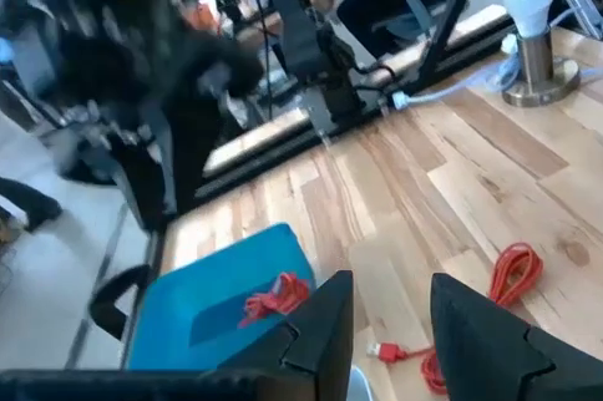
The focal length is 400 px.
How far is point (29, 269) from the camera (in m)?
2.986
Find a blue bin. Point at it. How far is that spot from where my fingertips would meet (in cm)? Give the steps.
Where the fingertips would meet: at (396, 298), depth ≈ 11.0 cm
Blue bin: at (199, 315), depth ≈ 50.1 cm
Ahead = object depth − fingertip depth = 50.1 − 11.0 = 39.1 cm
Right of the fingertips ≈ -20.8 cm
Down from the fingertips ≈ 9.0 cm
Distance = √(ahead² + right² + down²) = √(39.1² + (-20.8)² + 9.0²) = 45.2 cm
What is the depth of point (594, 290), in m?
0.336
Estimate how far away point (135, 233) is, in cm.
273.7
